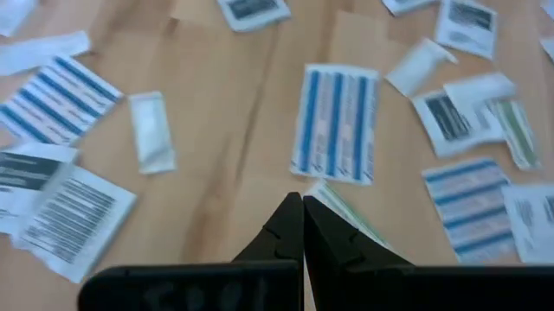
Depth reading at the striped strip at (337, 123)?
roughly 0.200 metres
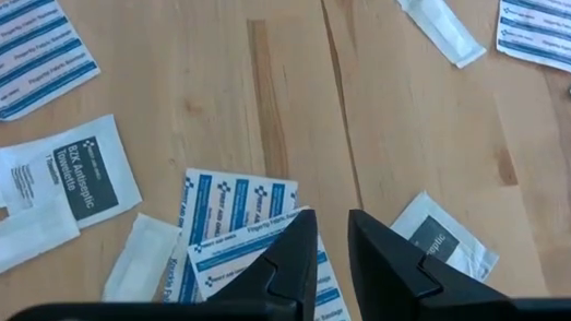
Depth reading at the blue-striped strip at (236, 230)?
roughly 0.168 metres
